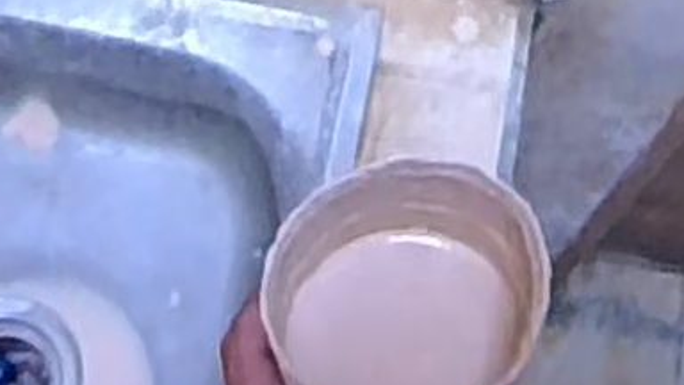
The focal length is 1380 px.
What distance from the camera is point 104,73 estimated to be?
34.90 inches

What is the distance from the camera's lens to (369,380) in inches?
19.85

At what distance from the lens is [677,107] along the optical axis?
1.04m

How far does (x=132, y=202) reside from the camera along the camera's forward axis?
3.040 ft

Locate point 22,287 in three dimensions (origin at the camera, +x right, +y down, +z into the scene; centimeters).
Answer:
(-21.5, 6.4, 91.7)

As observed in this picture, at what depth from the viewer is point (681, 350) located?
1604 millimetres

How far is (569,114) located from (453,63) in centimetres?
27.8

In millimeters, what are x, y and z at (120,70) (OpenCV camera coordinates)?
(-143, -79, 884)

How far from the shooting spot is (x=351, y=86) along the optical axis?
82.6 centimetres

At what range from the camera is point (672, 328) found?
1.61 m

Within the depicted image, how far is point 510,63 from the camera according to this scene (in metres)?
0.85

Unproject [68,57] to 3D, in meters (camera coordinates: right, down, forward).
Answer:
(-0.176, -0.087, 0.880)

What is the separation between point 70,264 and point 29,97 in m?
0.12

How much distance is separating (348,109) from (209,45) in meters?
0.10

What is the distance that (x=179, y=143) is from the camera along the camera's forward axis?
0.91m
